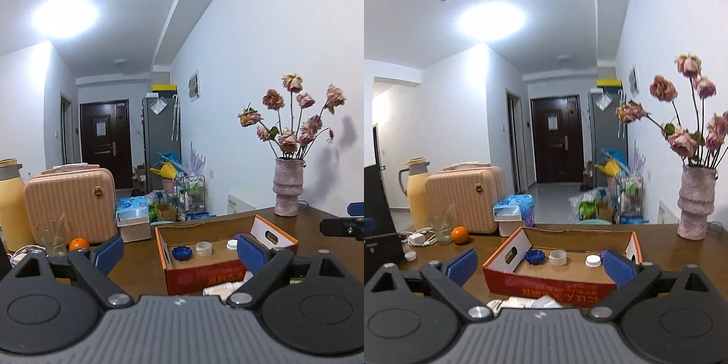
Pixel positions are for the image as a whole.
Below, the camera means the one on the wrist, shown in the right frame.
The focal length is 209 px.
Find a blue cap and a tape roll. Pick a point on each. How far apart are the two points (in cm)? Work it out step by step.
Blue cap: at (534, 256), depth ≈ 54.1 cm
Tape roll: at (558, 256), depth ≈ 54.4 cm
Offset across the image ≈ 6.3 cm
Depth offset = 54.4 - 54.1 = 0.3 cm
Straight-line distance = √(offset across the image² + depth offset²) = √(6.3² + 0.3²) = 6.3 cm
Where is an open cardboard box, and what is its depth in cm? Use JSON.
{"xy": [549, 284], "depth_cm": 37.1}
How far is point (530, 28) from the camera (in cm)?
209.9
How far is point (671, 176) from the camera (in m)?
1.223
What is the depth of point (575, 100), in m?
4.325
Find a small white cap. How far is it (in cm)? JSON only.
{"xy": [410, 255], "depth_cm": 56.2}
